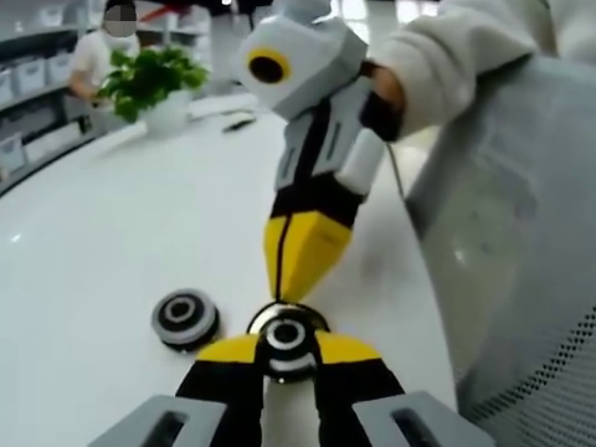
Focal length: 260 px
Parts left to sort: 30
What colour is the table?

White

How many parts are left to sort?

30 parts

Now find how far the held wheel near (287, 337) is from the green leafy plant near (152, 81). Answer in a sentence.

The held wheel near (287, 337) lies at a distance from the green leafy plant near (152, 81) of about 759 mm.

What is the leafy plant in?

A white pot

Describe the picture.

Grippers with yellow tips are at a round black and silver part on a white table, with a similar part beside it and a potted plant and a person in the background.

